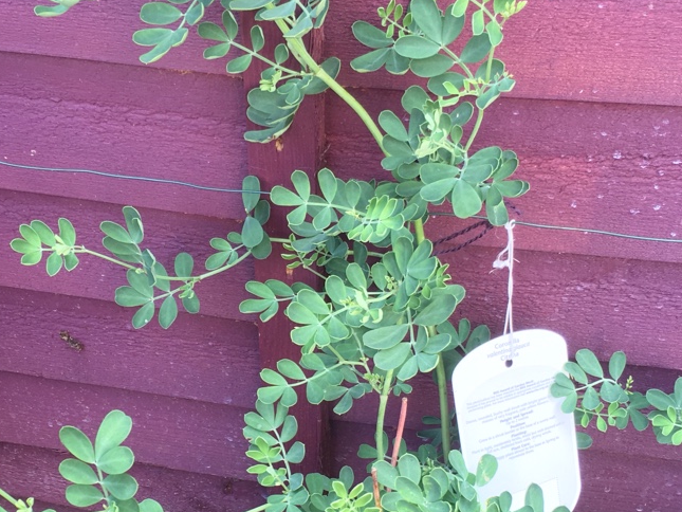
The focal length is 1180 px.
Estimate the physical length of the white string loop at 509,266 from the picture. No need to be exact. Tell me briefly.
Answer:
Roughly 78 mm.
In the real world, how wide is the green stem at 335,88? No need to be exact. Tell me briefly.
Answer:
About 6 mm, judging by the image.
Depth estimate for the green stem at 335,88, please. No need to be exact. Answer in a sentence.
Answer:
It's about 775 mm away.
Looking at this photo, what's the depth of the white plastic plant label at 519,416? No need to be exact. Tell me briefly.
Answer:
846 mm, roughly.
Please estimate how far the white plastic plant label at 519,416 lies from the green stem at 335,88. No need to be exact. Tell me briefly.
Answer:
Straight line: 265 mm.
